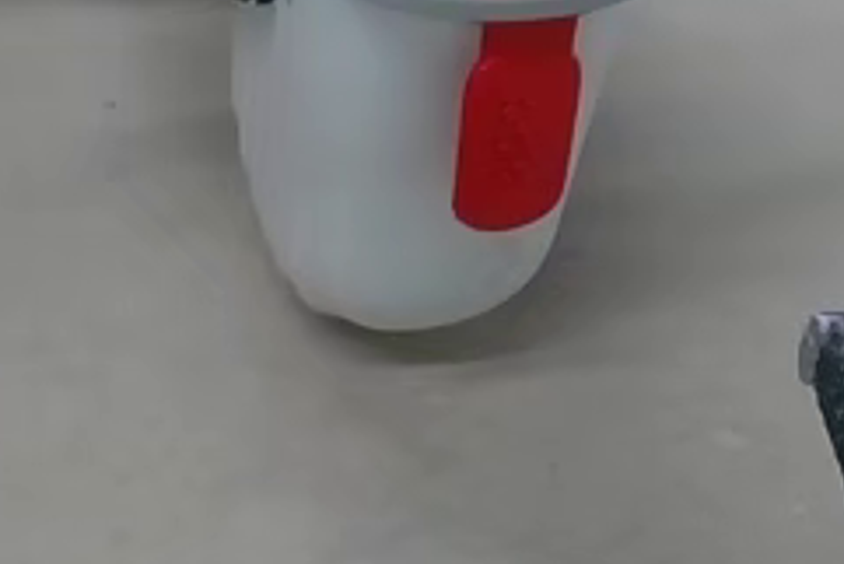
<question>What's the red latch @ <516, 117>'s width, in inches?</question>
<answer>0.5 inches</answer>
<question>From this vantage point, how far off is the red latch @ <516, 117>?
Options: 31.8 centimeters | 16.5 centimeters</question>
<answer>16.5 centimeters</answer>
